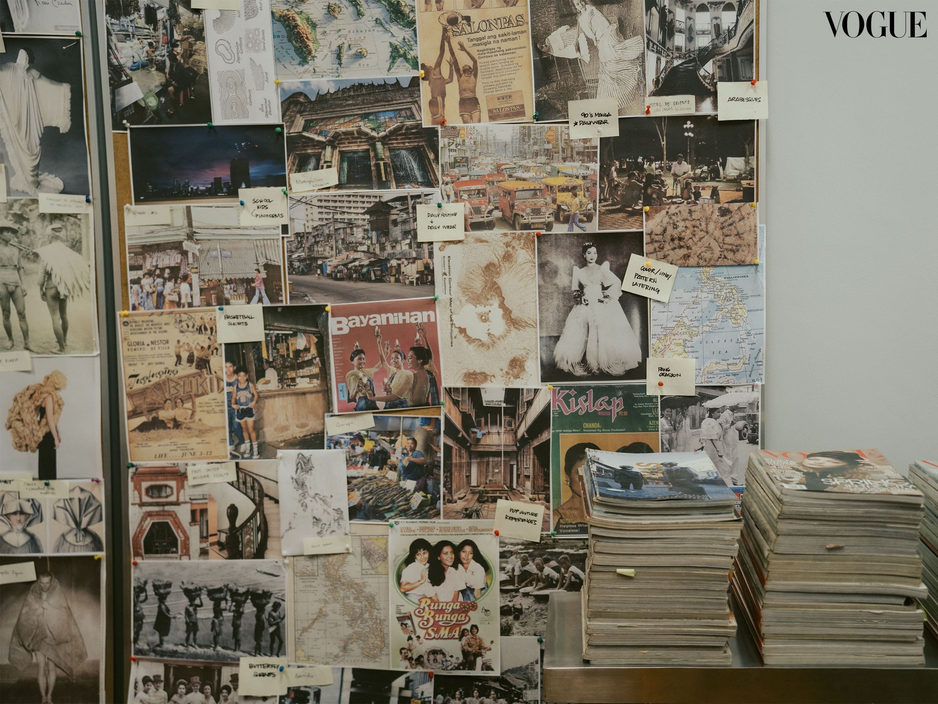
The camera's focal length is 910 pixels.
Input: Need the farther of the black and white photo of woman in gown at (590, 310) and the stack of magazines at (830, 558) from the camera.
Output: the black and white photo of woman in gown
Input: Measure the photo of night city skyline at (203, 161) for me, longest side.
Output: 31 cm
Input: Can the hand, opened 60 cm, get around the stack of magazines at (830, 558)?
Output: yes
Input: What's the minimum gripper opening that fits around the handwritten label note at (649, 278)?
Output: 10 cm
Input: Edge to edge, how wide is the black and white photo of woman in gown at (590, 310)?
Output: 21 cm
